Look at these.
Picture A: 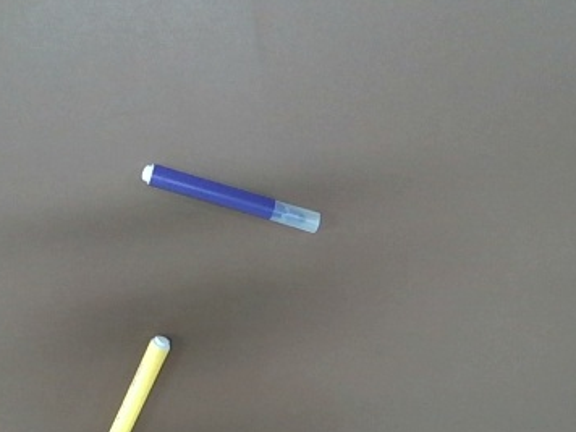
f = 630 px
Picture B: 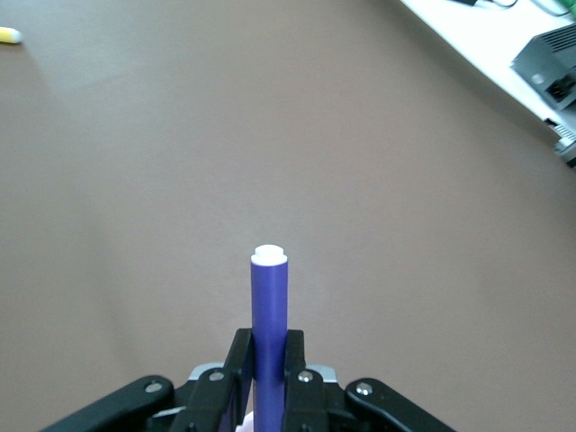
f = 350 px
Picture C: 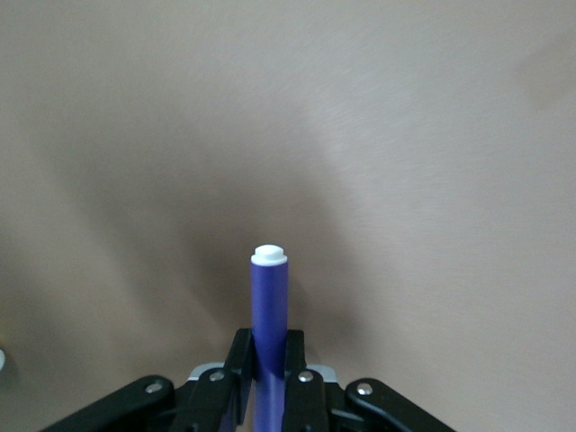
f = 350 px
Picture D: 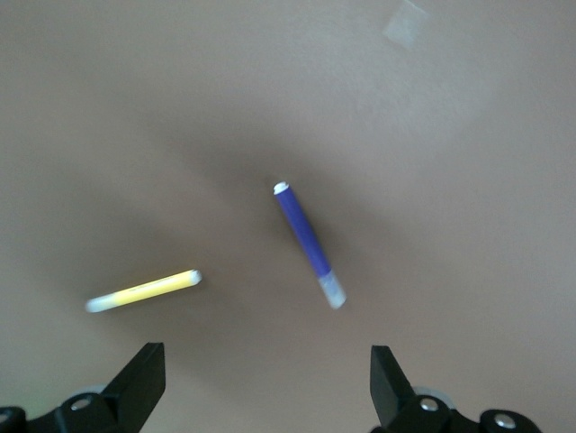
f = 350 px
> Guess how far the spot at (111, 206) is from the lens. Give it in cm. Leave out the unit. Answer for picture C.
17
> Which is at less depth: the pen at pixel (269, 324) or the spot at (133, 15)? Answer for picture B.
pen at pixel (269, 324)
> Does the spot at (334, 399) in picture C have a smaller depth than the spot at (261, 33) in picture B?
Yep
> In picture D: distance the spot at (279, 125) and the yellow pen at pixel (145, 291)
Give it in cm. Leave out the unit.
22
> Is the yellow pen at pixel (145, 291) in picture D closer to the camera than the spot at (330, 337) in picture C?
Nope
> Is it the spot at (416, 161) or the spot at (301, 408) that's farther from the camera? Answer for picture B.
spot at (416, 161)
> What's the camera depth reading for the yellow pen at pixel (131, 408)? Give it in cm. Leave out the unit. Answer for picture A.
47
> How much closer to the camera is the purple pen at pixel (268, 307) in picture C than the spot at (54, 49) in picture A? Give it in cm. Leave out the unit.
27
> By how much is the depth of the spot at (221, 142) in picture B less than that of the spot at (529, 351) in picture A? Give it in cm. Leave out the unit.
11
